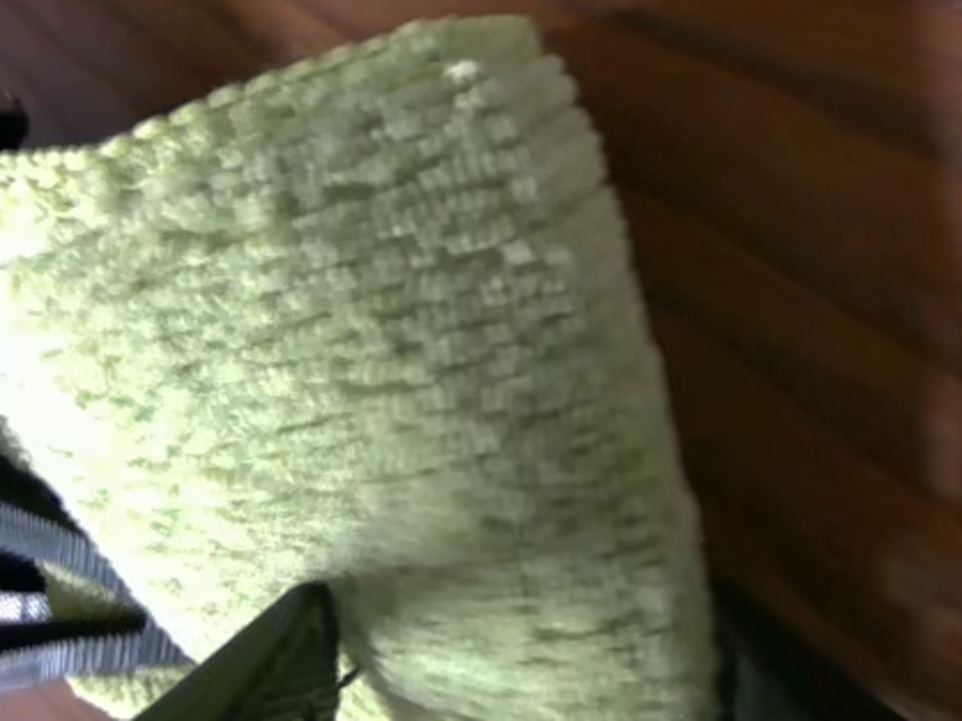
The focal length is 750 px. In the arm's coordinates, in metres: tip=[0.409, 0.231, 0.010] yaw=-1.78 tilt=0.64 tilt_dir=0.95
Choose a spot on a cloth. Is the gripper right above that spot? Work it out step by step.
Cloth: at (286, 300)
Spot straight below the gripper: (505, 636)
Gap right in the picture ≈ -0.013 m
Gap up in the picture ≈ 0.044 m
Picture right, in the arm's axes = (cos(yaw), sin(yaw)) = (cos(-1.78), sin(-1.78)) = (-0.208, -0.978)
Picture up, in the arm's axes = (-sin(yaw), cos(yaw)) = (0.978, -0.208)
Move = gap right × picture right + gap up × picture up = -0.013 × (-0.208, -0.978) + 0.044 × (0.978, -0.208) = (0.046, 0.004) m
New position = tip + move = (0.409, 0.231) + (0.046, 0.004) = (0.455, 0.235) m
Distance to move = √(0.046² + 0.004²) = 0.046 m
Lined up (within 0.02 m)? 0.046 ≥ 0.02, so no
